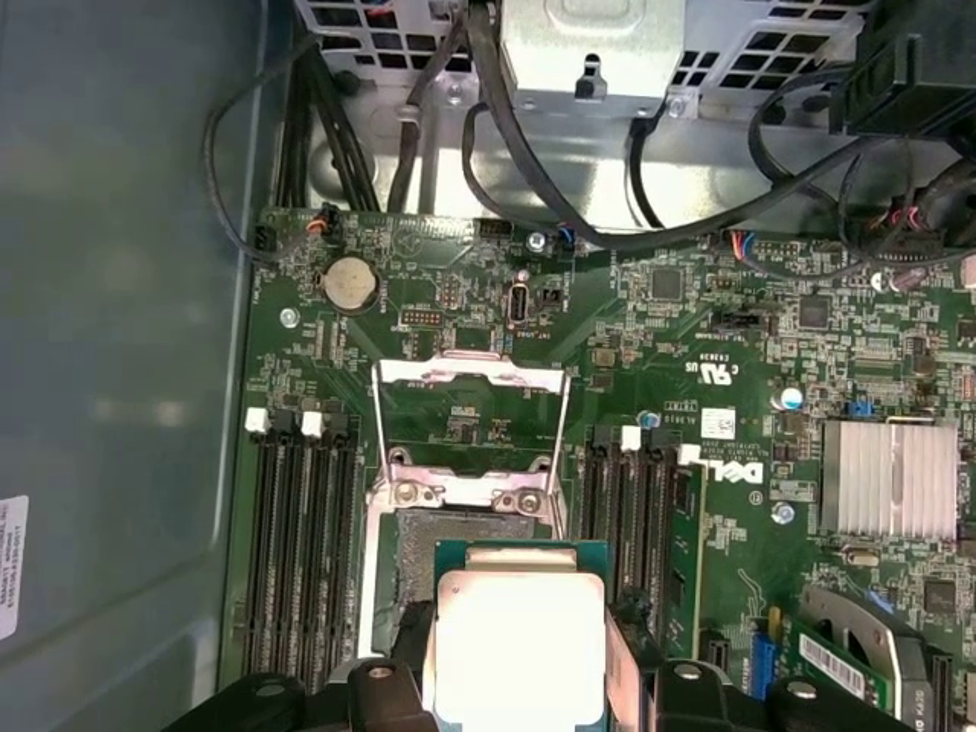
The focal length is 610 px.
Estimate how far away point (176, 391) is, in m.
0.19
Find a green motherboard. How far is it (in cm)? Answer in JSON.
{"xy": [682, 346], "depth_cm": 23.5}
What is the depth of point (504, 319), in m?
0.24
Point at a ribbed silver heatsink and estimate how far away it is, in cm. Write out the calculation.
Position in the image: (889, 471)
Edges: (824, 477), (956, 482)
Apparent span = √((956 − 824)² + (482 − 477)²) = 132 px
True span ≈ 4.8 cm
Distance from the camera = focal length × true span / apparent span = 610 × 4.8 / 132 = 22.2 cm
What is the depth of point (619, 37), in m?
0.16
